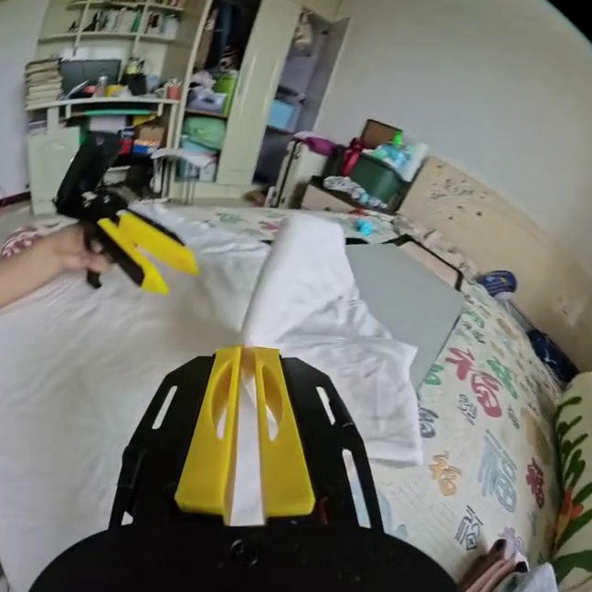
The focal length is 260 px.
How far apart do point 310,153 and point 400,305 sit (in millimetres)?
2744

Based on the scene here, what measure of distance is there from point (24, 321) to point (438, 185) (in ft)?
11.024

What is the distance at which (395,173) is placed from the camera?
2.644 meters

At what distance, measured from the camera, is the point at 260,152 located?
3.826 meters

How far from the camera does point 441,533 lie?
31.1cm

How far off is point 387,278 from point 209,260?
0.799 metres

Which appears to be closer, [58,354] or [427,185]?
[58,354]

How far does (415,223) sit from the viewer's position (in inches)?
98.37

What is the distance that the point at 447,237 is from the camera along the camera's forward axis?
2525mm

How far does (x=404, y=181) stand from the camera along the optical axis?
2.780 meters

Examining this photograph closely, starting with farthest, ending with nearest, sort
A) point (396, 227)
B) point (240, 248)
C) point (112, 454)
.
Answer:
point (396, 227), point (240, 248), point (112, 454)

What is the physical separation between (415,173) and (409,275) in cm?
208.0

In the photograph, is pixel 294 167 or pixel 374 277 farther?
pixel 294 167

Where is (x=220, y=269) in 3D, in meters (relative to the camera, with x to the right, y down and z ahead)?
(-0.211, -0.081, 0.715)

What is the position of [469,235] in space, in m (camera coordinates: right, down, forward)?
(1.799, -0.698, 2.397)

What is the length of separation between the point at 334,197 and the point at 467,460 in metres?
2.571

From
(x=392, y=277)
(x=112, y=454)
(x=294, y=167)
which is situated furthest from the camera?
(x=294, y=167)

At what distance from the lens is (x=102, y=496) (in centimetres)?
18.8

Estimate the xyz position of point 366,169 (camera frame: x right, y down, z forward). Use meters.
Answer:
(0.805, -1.407, 2.712)

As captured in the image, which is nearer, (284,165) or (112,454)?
(112,454)

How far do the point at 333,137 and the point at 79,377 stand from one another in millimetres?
3877

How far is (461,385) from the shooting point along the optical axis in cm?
71.3

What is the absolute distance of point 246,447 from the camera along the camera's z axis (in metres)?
0.328
